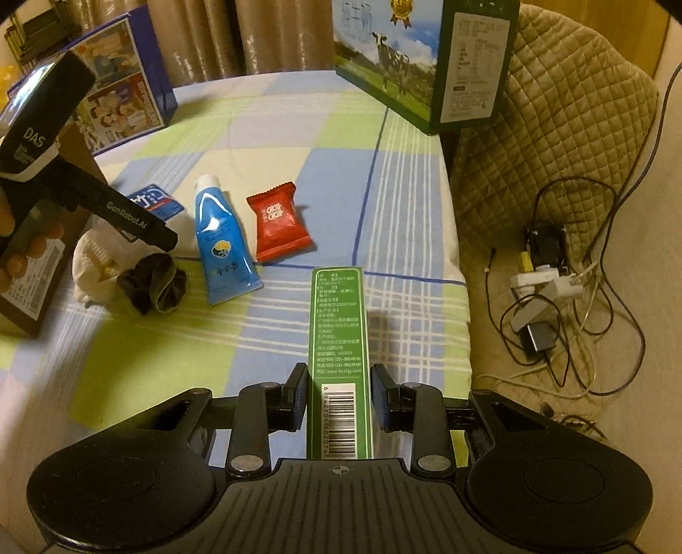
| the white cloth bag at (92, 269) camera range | 0.217 meters |
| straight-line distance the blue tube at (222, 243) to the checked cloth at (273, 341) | 0.107 meters |
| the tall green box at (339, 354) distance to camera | 0.136 meters |
